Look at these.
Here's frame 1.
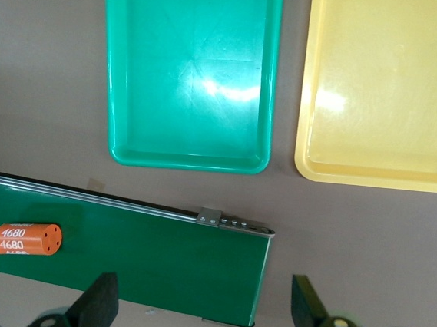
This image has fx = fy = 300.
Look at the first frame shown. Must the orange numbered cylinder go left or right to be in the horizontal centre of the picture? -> Right.
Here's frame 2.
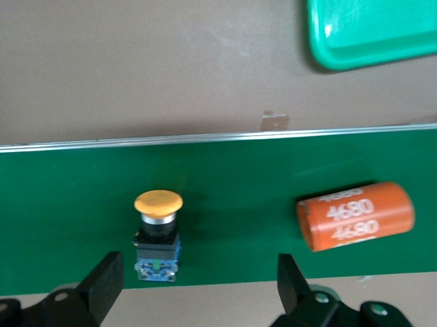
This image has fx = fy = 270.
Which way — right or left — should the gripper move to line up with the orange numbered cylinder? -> Right.
